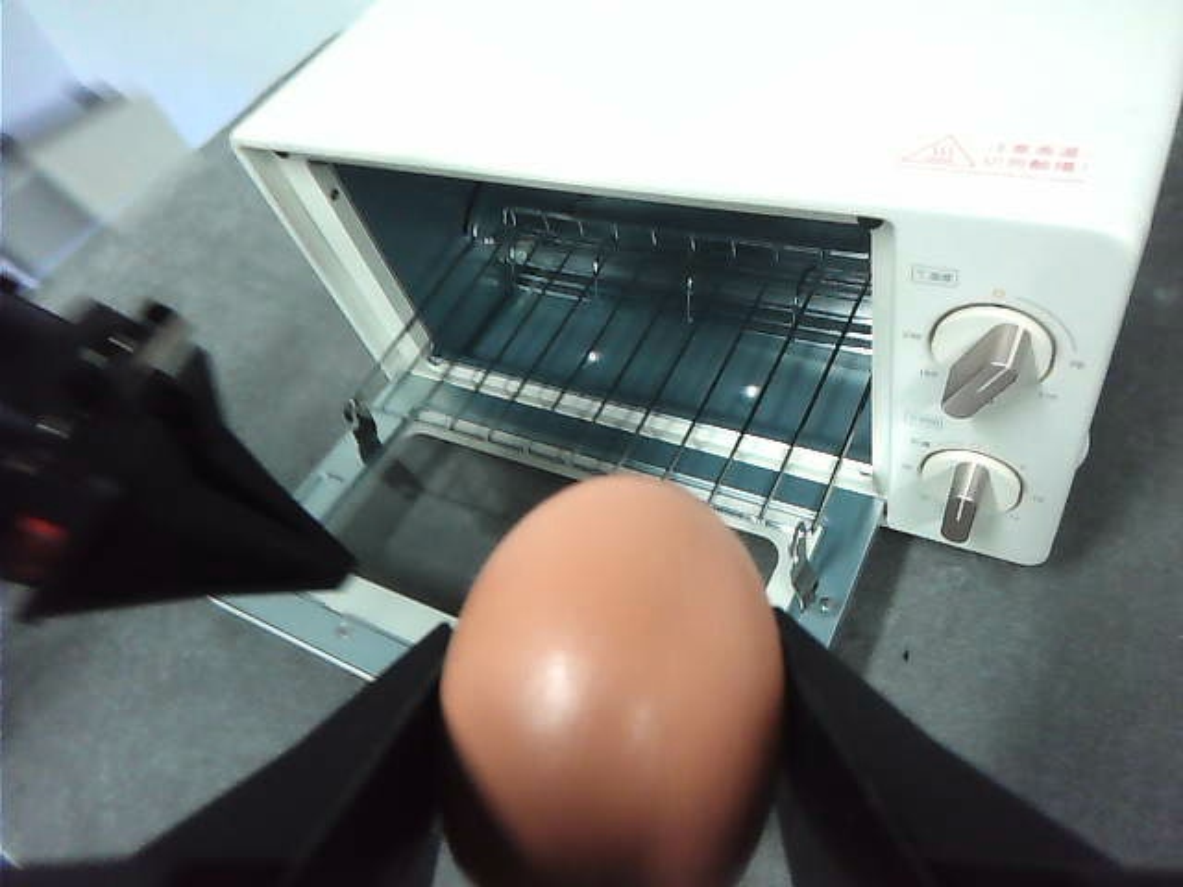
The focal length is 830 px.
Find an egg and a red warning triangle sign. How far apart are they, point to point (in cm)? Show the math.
Egg: at (614, 679), depth ≈ 8.5 cm
Red warning triangle sign: at (943, 152), depth ≈ 24.9 cm
Offset across the image ≈ 14.9 cm
Depth offset = 24.9 − 8.5 = 16.4 cm
Distance = √(offset across the image² + depth offset²) = √(14.9² + 16.4²) = 22.2 cm
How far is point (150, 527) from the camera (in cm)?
22.8
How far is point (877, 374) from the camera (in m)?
0.30
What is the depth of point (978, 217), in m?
0.23
